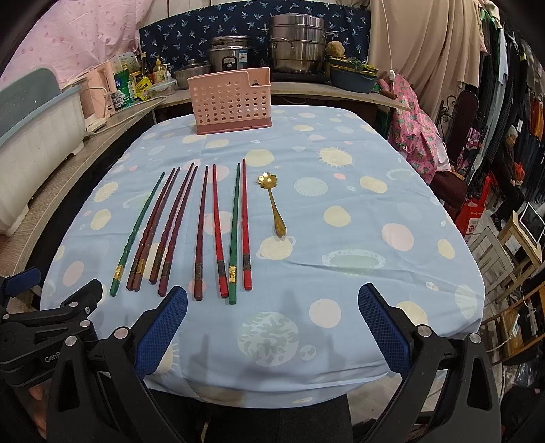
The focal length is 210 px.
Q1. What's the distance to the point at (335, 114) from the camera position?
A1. About 54.6 centimeters.

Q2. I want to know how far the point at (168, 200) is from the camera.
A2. Around 28.9 centimeters.

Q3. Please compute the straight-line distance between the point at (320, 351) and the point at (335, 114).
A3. That's roughly 61.0 centimeters.

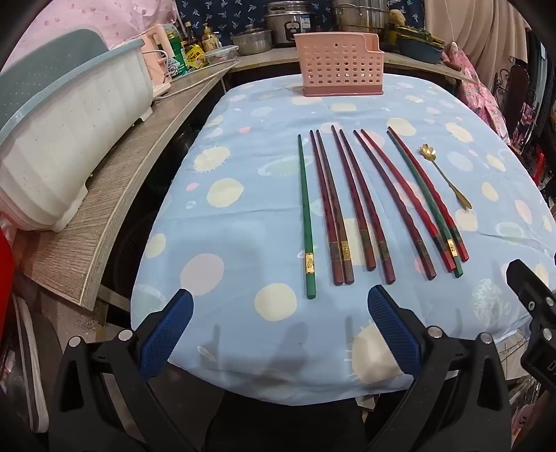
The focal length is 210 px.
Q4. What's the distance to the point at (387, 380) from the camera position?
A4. About 11.6 centimeters.

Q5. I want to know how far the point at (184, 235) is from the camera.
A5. Around 23.0 centimeters.

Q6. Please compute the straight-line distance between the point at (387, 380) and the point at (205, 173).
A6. That's roughly 32.3 centimeters.

